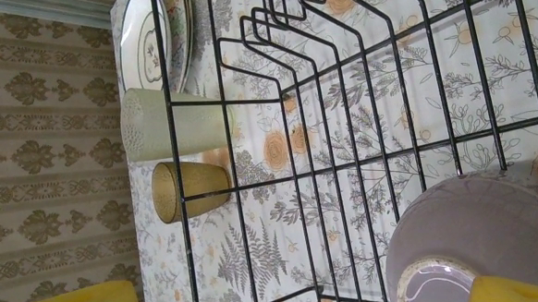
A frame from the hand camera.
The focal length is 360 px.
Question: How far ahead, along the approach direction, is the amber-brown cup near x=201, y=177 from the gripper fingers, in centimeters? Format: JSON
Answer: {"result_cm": 30.7}

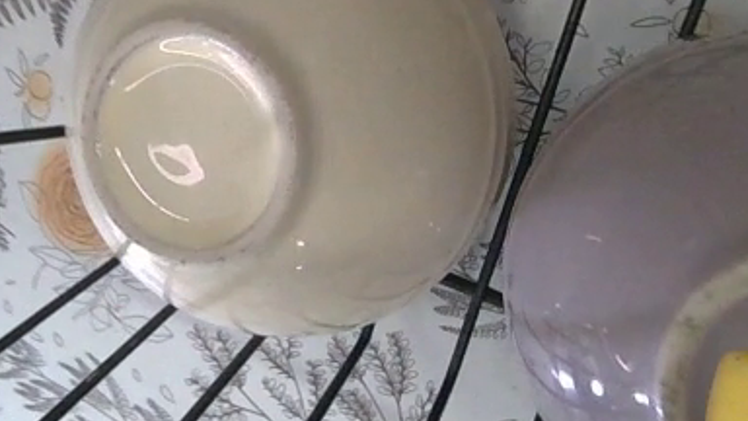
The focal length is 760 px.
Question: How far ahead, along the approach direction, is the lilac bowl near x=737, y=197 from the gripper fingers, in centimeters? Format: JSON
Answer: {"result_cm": 3.5}

